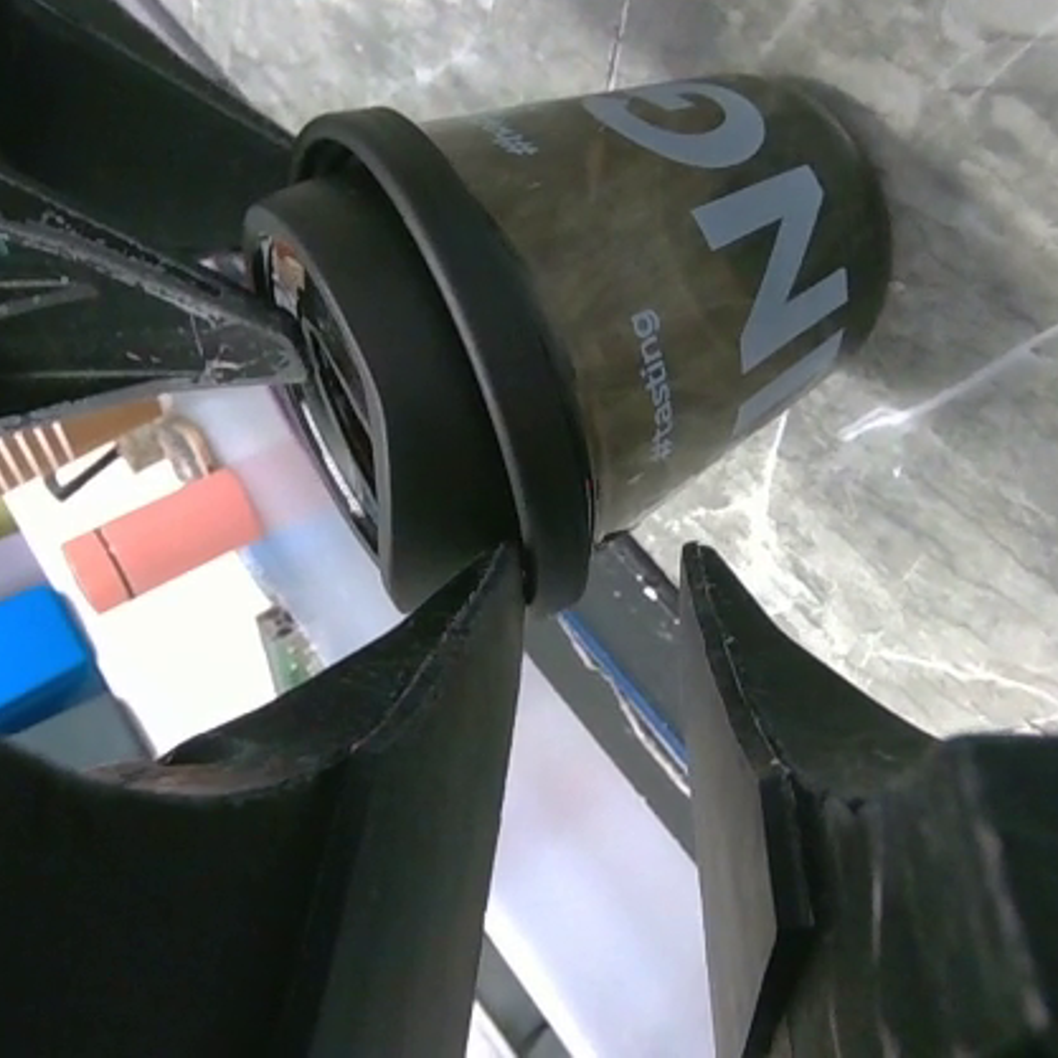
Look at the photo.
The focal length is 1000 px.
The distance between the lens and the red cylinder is 74 centimetres.
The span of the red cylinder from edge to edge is 6 centimetres.
